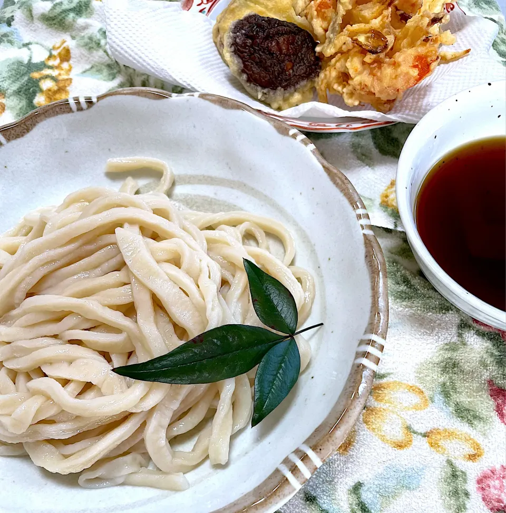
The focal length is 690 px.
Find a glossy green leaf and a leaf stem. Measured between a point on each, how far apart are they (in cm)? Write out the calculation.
Glossy green leaf: pixel (208, 356), depth ~ 28.8 cm
Leaf stem: pixel (308, 329), depth ~ 31.4 cm
Offset across the image ~ 4.4 cm
Depth offset = 31.4 - 28.8 = 2.6 cm
Total distance = sqrt(offset across the image**2 + depth offset**2) = sqrt(4.4**2 + 2.6**2) = 5.1 cm
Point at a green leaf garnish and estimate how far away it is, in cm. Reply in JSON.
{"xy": [239, 349], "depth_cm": 29.2}
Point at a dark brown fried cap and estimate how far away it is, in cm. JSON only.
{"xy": [274, 52], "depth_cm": 41.7}
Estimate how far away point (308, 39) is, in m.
0.426
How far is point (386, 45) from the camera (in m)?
0.397
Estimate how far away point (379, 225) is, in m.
0.389
